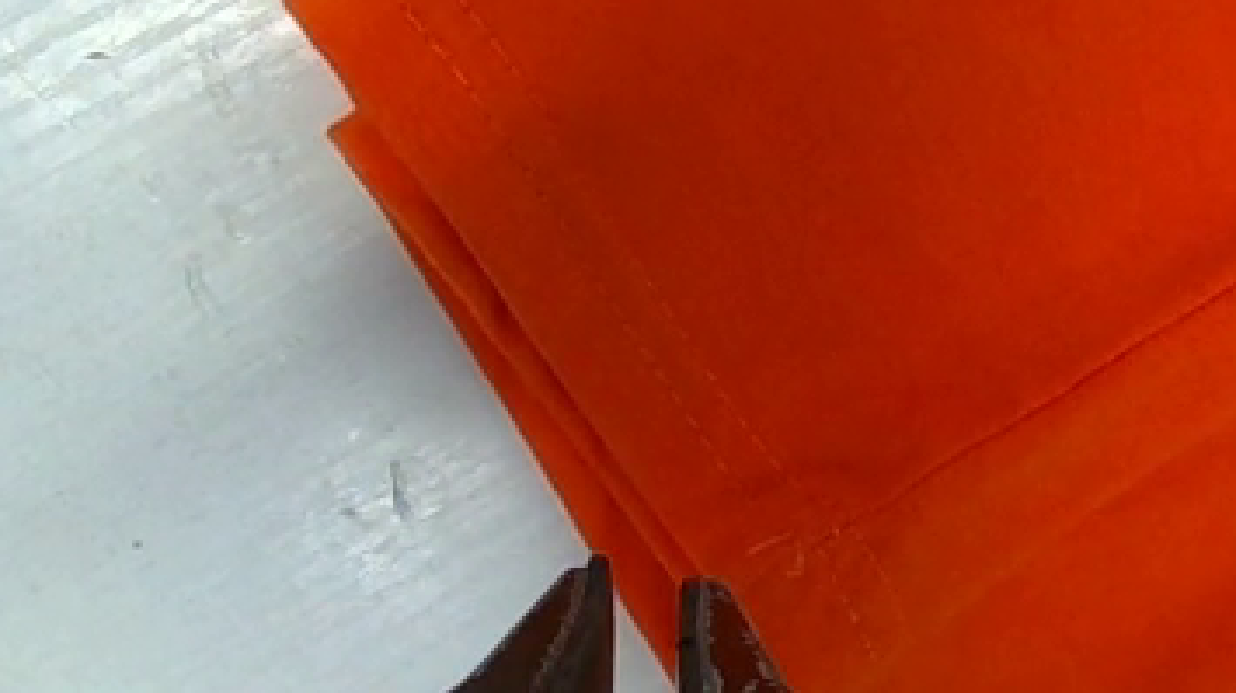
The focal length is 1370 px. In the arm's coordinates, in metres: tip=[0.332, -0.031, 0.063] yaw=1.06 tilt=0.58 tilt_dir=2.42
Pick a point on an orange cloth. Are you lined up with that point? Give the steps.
Orange cloth: at (1101, 158)
Where the gripper would land: (614, 460)
Offset right in the picture ≈ 0.069 m
Offset up in the picture ≈ 0.042 m
Picture right, in the arm's axes = (cos(yaw), sin(yaw)) = (cos(1.06), sin(1.06)) = (0.489, 0.872)
Picture up, in the arm's axes = (-sin(yaw), cos(yaw)) = (-0.872, 0.489)
Move = offset right × picture right + offset up × picture up = 0.069 × (0.489, 0.872) + 0.042 × (-0.872, 0.489) = (-0.003, 0.081) m
Goal = tip + move = (0.332, -0.031) + (-0.003, 0.081) = (0.329, 0.050) m
Length of the move = √((-0.003)² + 0.081²) = 0.081 m
Lined up (within 0.02 m)? 0.081 ≥ 0.02, so no
